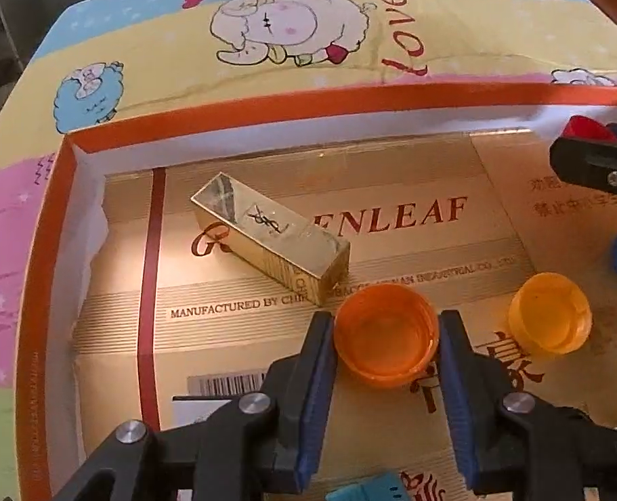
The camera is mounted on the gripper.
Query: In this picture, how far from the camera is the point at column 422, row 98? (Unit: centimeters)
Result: 16.5 centimeters.
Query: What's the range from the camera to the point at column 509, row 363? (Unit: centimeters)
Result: About 12.8 centimeters from the camera.
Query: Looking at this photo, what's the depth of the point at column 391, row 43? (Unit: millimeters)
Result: Maybe 232 millimeters.
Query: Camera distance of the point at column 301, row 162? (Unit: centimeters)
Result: Somewhere near 17.8 centimeters.
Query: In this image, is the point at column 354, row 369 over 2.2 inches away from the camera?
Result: Yes
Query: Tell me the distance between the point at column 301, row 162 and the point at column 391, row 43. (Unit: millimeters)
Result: Somewhere around 117 millimeters.
